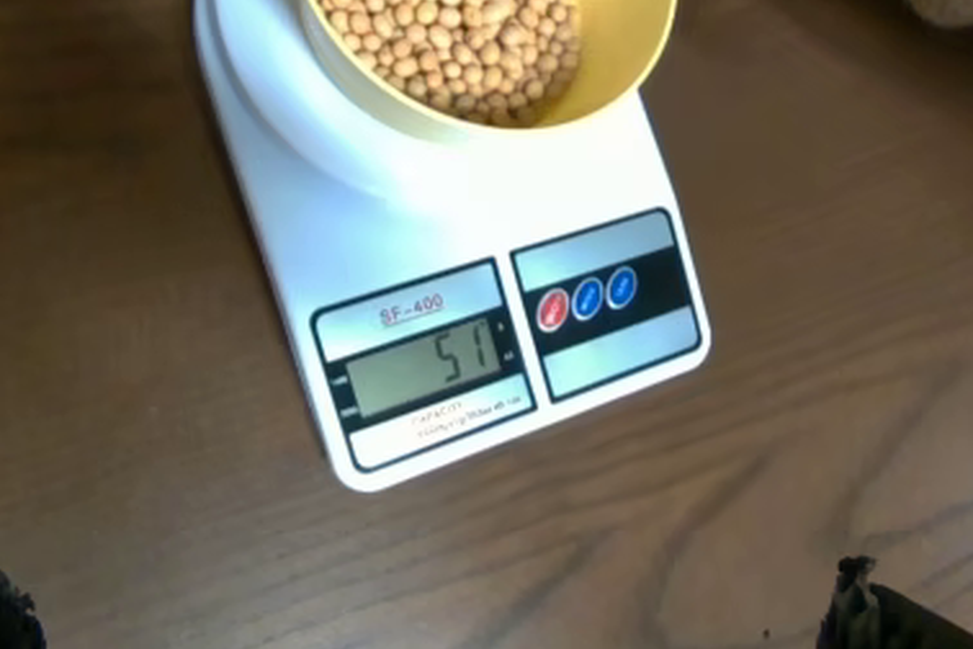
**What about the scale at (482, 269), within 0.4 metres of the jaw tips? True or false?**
True.

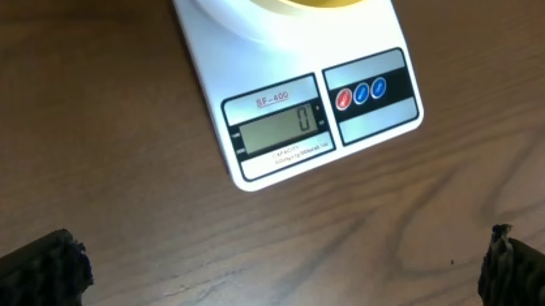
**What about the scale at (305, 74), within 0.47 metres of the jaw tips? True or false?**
True.

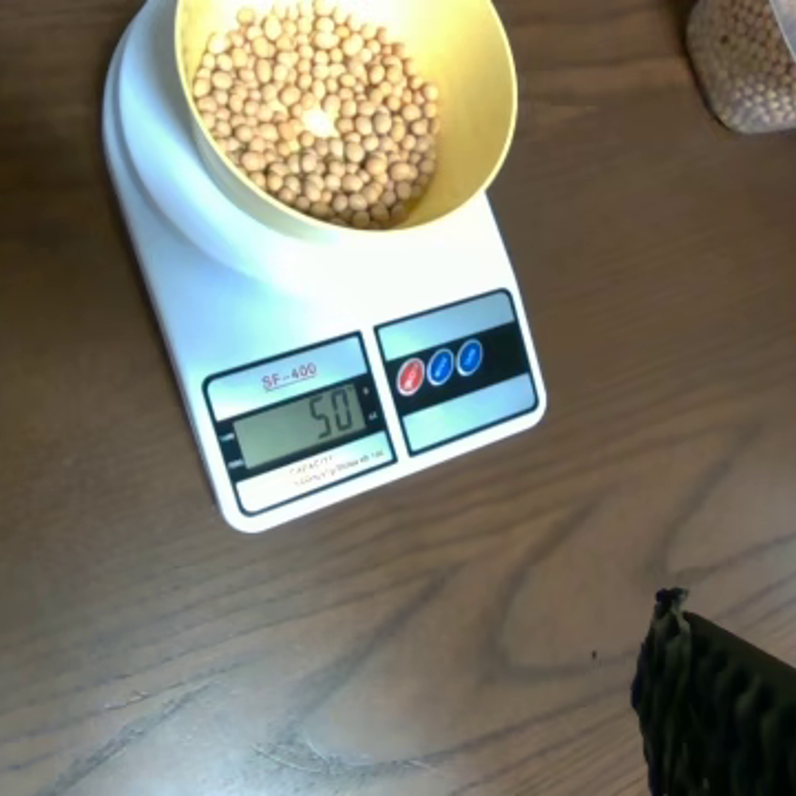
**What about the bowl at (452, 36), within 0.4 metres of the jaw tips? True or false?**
True.

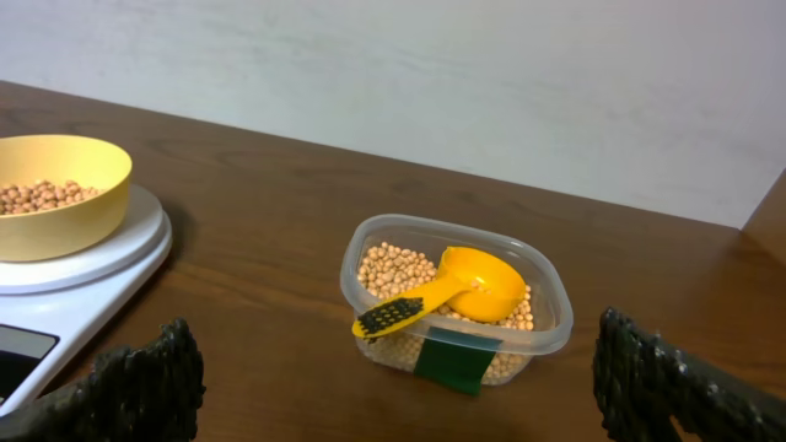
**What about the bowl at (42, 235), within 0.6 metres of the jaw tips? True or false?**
True.

